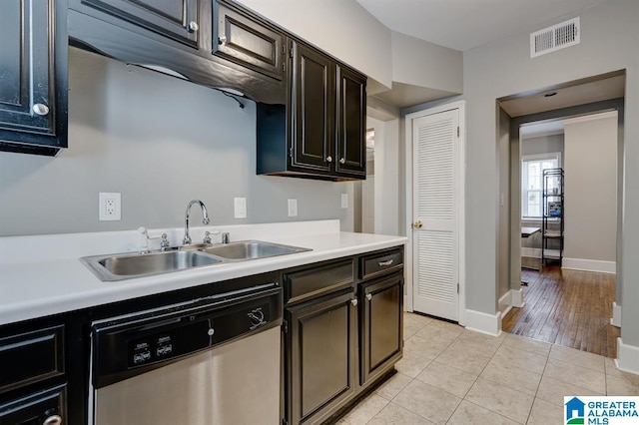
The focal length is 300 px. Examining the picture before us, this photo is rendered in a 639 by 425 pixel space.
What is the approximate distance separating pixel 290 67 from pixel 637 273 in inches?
108

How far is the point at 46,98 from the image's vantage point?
3.25ft

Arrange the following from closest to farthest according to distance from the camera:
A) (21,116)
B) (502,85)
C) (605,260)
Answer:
(21,116) < (502,85) < (605,260)

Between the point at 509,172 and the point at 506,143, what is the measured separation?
33 cm

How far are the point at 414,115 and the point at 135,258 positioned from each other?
2.93 meters

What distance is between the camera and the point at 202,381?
1.04 meters

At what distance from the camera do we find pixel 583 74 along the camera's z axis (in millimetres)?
2314

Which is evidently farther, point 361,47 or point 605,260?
point 605,260

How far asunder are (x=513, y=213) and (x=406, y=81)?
2.13 m

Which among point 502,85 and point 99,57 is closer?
point 99,57

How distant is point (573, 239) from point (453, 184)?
4.22 meters

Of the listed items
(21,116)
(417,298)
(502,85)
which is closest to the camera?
(21,116)

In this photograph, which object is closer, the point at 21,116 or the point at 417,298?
the point at 21,116

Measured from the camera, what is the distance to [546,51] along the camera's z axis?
2.48 m

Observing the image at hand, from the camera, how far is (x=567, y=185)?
5.50 meters

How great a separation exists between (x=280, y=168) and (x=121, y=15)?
98 centimetres

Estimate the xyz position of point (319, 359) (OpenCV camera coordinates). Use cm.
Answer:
(0, 72, 149)

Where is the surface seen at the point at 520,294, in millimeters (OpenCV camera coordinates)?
(2384, 976, 3578)

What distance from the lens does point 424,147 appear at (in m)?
3.18

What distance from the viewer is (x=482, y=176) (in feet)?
9.25

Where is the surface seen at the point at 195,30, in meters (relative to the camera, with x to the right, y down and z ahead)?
(-0.55, -0.80, 1.33)

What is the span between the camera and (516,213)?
11.7ft

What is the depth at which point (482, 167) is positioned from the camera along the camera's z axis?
2.82 m
